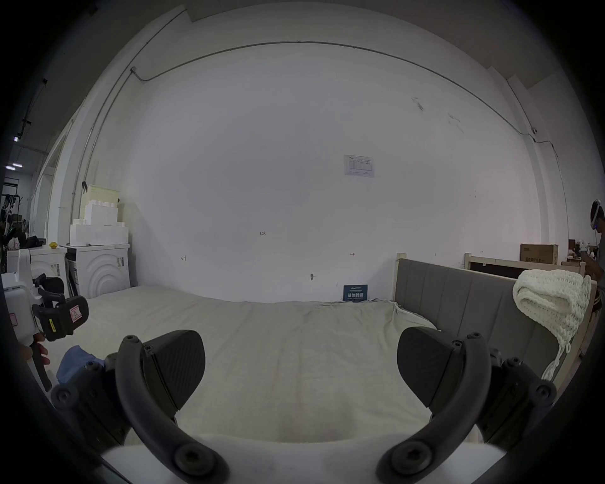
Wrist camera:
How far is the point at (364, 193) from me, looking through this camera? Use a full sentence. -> Seen from the camera, the point at (364, 193) lies at a depth of 46.8 inches.
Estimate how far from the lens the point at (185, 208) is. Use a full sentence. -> The point at (185, 208) lies at roughly 46.5 inches from the camera.
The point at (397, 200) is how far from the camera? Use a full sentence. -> The depth of the point at (397, 200) is 46.7 inches.
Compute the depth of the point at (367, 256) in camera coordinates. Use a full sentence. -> In camera coordinates, the point at (367, 256) has a depth of 46.9 inches.
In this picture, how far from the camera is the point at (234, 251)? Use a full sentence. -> The camera is separated from the point at (234, 251) by 46.6 inches.
